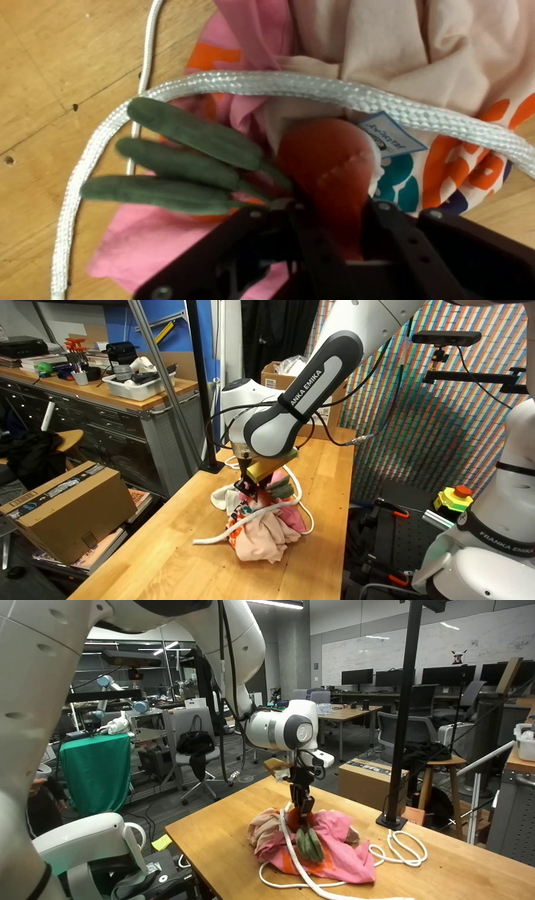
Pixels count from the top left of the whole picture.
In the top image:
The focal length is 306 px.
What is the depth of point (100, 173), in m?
0.278
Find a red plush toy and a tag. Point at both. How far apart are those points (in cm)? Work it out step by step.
Red plush toy: pixel (328, 152), depth ~ 13.6 cm
Tag: pixel (388, 137), depth ~ 16.4 cm
Gap across the image ~ 3.9 cm
Depth gap = 16.4 - 13.6 = 2.8 cm
Total distance = sqrt(gap across the image**2 + depth gap**2) = sqrt(3.9**2 + 2.8**2) = 4.8 cm
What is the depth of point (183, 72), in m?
0.249
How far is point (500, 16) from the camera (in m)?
0.161
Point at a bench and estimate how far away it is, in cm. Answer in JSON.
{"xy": [41, 83], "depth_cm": 26.6}
